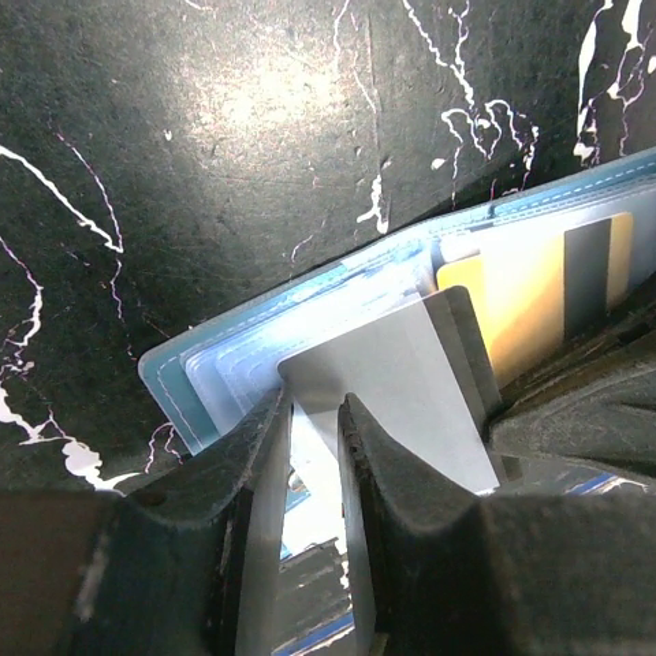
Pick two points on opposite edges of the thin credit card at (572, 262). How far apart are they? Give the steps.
Real span: about 4.8 cm
Endpoints: (478, 322), (633, 225)
Span in pixels = sqrt((633 - 478)^2 + (322 - 225)^2) = 183 px
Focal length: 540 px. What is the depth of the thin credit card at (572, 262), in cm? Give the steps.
Depth = focal length * real span / span in pixels = 540 * 4.8 / 183 = 14.2 cm
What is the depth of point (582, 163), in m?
0.16
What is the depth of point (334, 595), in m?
0.24
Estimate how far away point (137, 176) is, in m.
0.11
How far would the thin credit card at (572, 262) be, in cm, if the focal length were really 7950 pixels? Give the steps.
Depth = focal length * real span / span in pixels = 7950 * 4.8 / 183 = 208.5 cm
